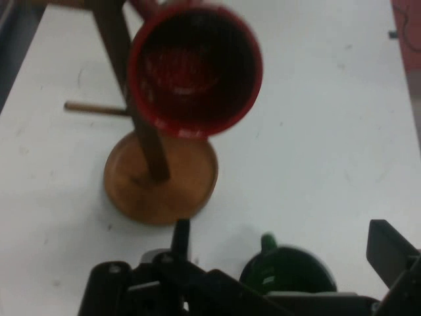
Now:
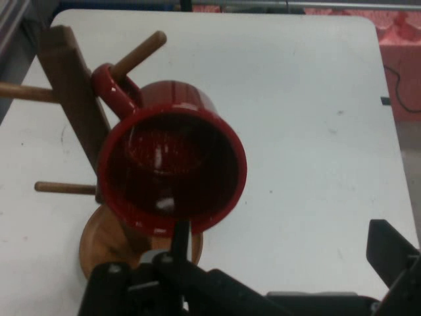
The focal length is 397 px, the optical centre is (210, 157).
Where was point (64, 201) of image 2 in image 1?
[85, 138]
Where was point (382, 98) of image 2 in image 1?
[389, 32]
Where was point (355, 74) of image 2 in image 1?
[363, 10]
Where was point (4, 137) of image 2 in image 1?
[22, 82]
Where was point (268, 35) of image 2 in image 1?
out of view
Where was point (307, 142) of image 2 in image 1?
[316, 76]
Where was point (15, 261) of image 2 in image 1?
[44, 192]
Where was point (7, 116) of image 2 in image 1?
[24, 62]
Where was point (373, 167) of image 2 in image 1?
[380, 97]
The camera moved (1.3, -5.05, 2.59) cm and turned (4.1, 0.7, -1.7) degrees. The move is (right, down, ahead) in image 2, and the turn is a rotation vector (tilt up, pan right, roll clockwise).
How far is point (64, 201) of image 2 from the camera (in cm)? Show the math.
Same point in image 1: (85, 138)
Lens distortion: small
Corrected for the turn = (85, 138) rotated by (-4.1, -0.7, 1.7) degrees = (80, 163)
Parallax in y = 163 - 201 = -38 px
Pixels from centre = 163 - 157 = 6 px
Depth = (focal length × move down - pixels from centre × move ahead) / parallax = (397 × (-5.05) - 6 × 2.59) / (-38) = (-2004.85 - 15.54) / (-38) = -2020.39 / (-38) = 53.2 cm
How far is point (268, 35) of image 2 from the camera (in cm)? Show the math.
Same point in image 1: out of view, so can't triangulate
Depth ≈ 72.0 cm
